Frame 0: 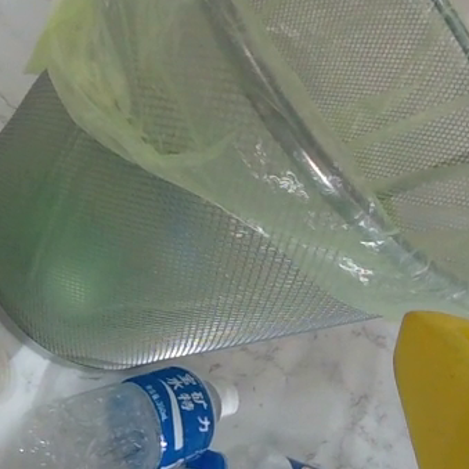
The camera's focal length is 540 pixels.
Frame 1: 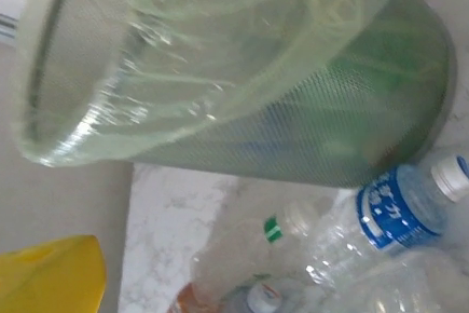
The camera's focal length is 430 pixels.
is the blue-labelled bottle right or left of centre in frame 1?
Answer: right
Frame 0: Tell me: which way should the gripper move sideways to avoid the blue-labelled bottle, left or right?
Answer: right
